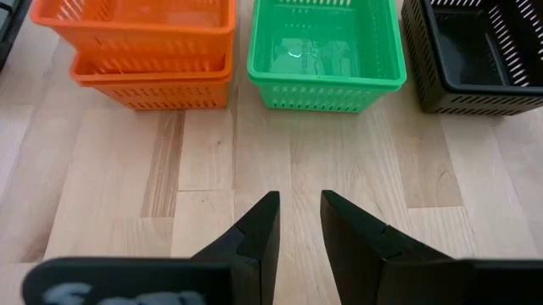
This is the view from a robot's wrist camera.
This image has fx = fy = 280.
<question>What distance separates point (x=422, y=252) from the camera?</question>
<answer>6.0 centimetres</answer>
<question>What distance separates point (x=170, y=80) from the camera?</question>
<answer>19.0 centimetres</answer>
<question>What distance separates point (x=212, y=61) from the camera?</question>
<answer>19.9 centimetres</answer>
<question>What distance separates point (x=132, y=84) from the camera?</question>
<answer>19.1 centimetres</answer>
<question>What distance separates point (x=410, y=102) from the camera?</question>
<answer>25.2 centimetres</answer>
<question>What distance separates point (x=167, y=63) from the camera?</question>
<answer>20.4 centimetres</answer>
